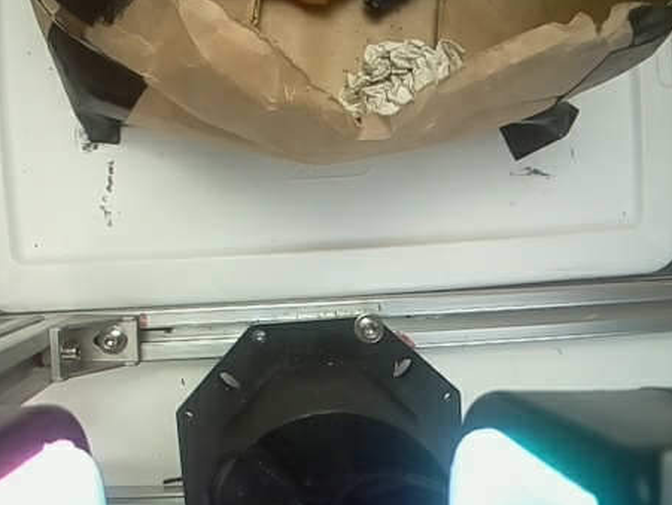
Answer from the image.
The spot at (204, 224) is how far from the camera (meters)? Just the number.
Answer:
0.288
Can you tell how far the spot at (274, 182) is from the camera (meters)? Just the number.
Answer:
0.291
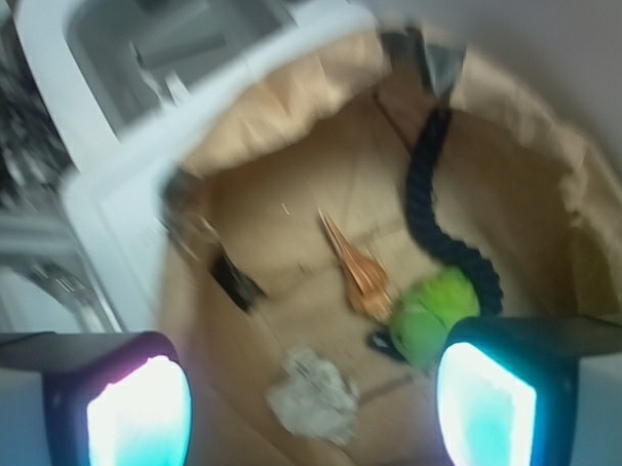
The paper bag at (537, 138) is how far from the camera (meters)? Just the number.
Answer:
0.163
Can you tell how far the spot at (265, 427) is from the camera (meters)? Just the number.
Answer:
0.249
